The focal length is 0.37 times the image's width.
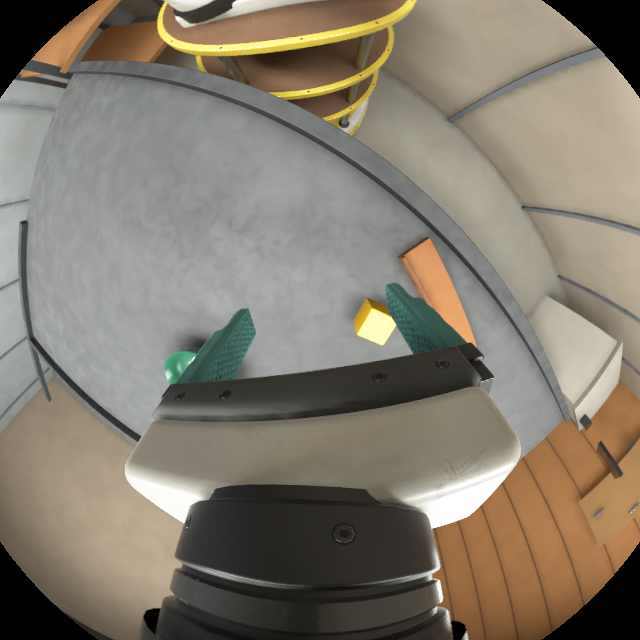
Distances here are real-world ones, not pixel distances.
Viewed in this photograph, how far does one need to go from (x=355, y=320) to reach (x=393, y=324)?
6.6 centimetres

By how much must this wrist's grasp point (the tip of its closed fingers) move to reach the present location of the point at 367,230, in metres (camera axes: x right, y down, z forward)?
(0.072, -0.125, 0.141)

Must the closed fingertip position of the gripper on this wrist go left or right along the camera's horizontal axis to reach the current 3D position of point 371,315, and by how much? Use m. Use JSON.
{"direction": "right", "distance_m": 0.076}

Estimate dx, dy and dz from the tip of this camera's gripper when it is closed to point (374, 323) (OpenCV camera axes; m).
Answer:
(0.082, 0.013, 0.153)

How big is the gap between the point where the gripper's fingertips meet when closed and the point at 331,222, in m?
0.19

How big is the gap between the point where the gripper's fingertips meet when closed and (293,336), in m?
0.23

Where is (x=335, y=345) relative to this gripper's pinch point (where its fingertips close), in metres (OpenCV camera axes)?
(0.029, 0.053, 0.225)

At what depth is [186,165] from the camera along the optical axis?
27.6 centimetres

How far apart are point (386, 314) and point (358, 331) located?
0.05 metres

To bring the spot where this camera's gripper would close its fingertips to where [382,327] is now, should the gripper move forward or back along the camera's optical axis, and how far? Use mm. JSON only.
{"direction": "forward", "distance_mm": 156}

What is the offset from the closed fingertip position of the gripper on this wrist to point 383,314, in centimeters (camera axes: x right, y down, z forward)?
(9.4, 0.0, 14.7)

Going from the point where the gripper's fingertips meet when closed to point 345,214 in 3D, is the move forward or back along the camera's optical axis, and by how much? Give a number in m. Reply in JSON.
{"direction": "forward", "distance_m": 0.132}

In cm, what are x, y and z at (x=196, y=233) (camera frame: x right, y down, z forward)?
(-20.0, -14.0, 32.6)

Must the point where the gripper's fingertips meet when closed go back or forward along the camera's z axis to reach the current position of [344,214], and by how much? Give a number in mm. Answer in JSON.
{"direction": "forward", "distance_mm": 132}

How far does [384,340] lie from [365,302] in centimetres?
6.7

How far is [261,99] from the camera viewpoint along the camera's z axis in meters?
0.21

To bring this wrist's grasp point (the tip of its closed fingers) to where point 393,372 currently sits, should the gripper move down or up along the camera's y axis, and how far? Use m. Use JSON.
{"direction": "down", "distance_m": 0.024}

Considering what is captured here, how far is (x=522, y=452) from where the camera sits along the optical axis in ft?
2.19

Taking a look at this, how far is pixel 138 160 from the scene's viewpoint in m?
0.26

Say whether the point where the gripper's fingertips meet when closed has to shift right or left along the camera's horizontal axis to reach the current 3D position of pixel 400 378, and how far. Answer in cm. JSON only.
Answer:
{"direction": "right", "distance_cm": 2.5}
